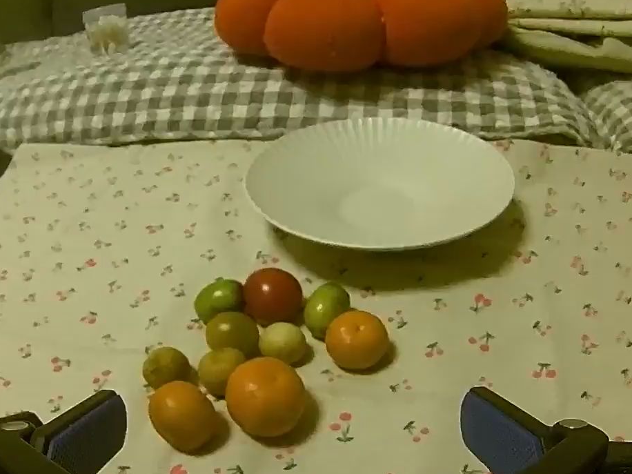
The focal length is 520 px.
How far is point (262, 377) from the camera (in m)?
0.25
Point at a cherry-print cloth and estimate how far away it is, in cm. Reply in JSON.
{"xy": [610, 302], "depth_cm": 30.4}
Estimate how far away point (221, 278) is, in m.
0.36
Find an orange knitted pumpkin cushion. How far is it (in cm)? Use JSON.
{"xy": [334, 15], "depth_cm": 47.0}
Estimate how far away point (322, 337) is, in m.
0.30
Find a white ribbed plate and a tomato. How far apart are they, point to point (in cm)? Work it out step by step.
White ribbed plate: pixel (368, 183), depth ≈ 44.0 cm
Tomato: pixel (272, 292), depth ≈ 31.5 cm
Difference in the image plane ≈ 11.8 cm
Depth difference = 44.0 − 31.5 = 12.5 cm
Distance = √(difference in the image plane² + depth difference²) = √(11.8² + 12.5²) = 17.2 cm
